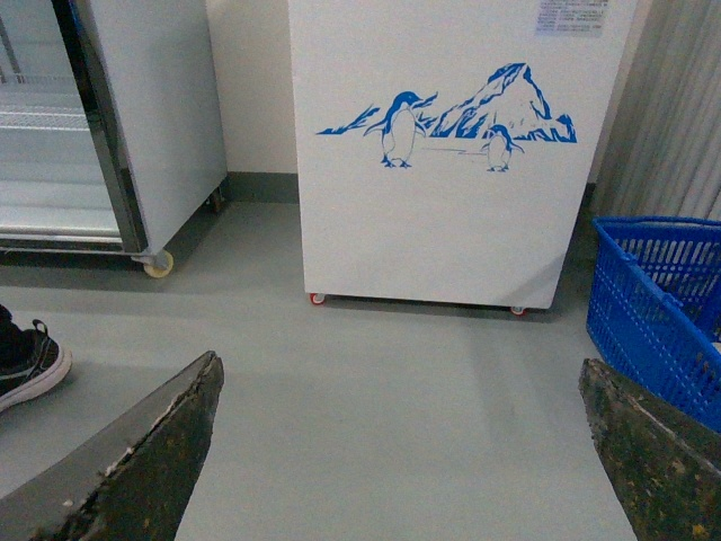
relative depth the spot at <445, 343> wrt the spot at <158, 399>: 32 inches.
depth to the spot at <631, 145>: 42 inches.
the spot at <354, 133>/the spot at <647, 89> farther from lens: The spot at <647, 89>.
the spot at <531, 83> depth from viewpoint: 28 inches.
the spot at <510, 423> distance from lens: 29 inches.
the spot at <647, 89> to the spot at <510, 423> straight line: 32 inches.
the spot at <354, 133> to the spot at <531, 83> dist: 12 inches.
